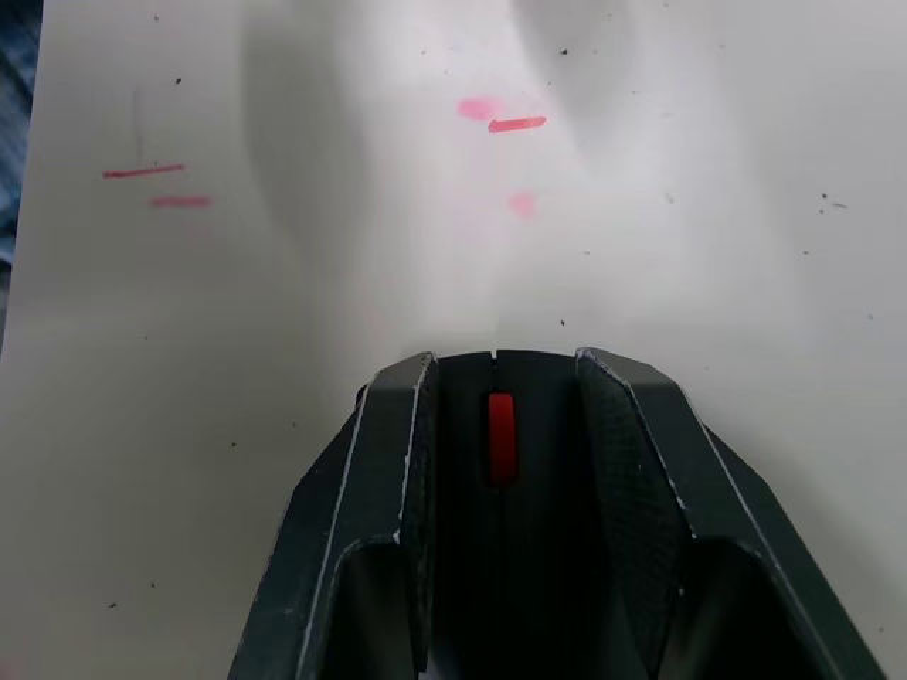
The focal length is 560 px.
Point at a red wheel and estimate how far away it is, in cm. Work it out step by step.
Pixel: (498, 431)
Edge pixels: (500, 392), (504, 484)
Size in the image = √((504 − 500)² + (484 − 392)²) = 92 px
Actual size ≈ 1.5 cm
Depth = focal length × actual size / size in the image = 560 × 1.5 / 92 = 9.1 cm
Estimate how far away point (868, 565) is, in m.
0.10
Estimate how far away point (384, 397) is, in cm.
7.8
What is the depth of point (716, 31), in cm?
13.4
